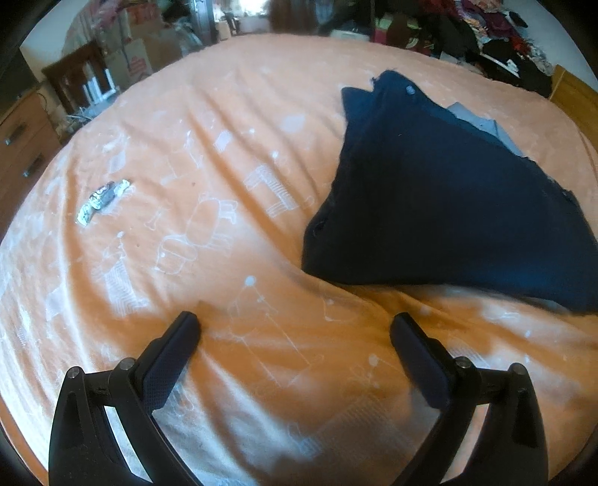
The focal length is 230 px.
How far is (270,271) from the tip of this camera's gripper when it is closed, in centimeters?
2.6

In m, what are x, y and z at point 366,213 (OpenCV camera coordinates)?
(0.044, -0.021, 0.139)

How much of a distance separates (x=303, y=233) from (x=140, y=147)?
0.233m

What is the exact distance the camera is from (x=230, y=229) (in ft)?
0.479

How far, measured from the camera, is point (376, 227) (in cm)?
13.5

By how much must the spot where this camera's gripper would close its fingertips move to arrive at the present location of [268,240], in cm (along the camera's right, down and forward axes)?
(-1.7, -3.9, 1.2)

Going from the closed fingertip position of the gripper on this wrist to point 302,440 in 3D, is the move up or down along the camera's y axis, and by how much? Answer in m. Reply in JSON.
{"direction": "down", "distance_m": 0.057}

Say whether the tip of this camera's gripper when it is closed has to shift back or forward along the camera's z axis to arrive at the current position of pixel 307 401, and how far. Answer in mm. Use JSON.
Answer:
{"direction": "back", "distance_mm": 37}

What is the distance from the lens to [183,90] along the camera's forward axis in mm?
309

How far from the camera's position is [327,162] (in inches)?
7.48

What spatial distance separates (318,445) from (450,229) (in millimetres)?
151

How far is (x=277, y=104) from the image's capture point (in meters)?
0.255

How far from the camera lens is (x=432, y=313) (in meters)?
0.113

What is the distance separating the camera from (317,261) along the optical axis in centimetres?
13.1

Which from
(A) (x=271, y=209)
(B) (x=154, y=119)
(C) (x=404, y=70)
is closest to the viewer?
(A) (x=271, y=209)

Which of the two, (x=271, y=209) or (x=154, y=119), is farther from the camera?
(x=154, y=119)

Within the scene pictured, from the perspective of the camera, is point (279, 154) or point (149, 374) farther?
point (279, 154)

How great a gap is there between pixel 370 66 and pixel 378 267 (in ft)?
1.712

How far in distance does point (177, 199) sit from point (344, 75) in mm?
380

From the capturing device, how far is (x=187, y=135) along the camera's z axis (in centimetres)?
21.7

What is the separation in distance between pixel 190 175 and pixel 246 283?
0.114 m

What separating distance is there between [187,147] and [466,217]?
10.13 inches

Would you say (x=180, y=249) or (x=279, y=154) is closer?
(x=180, y=249)

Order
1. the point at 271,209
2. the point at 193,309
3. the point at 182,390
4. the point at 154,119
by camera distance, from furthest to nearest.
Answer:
the point at 154,119
the point at 271,209
the point at 193,309
the point at 182,390

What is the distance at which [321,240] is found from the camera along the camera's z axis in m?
0.137

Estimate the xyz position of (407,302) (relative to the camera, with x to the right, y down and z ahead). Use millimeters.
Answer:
(63, 31, 119)

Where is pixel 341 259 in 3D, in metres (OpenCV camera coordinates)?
(0.025, 0.007, 0.129)
